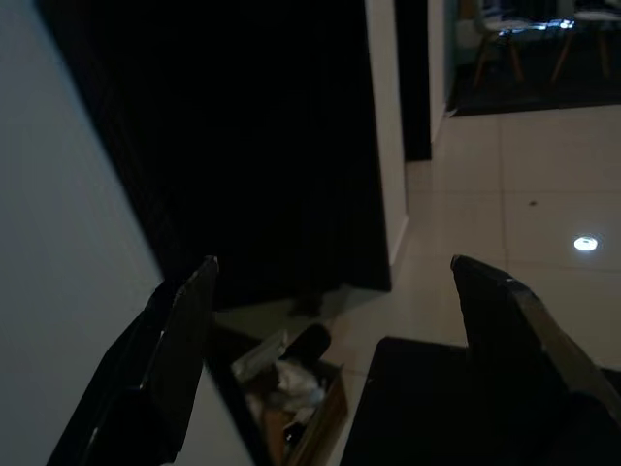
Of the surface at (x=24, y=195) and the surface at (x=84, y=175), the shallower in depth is the surface at (x=24, y=195).
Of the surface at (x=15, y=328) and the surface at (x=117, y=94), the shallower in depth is the surface at (x=15, y=328).
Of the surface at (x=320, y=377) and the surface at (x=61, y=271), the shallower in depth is the surface at (x=61, y=271).
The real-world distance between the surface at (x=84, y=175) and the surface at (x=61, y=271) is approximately 0.064 m.
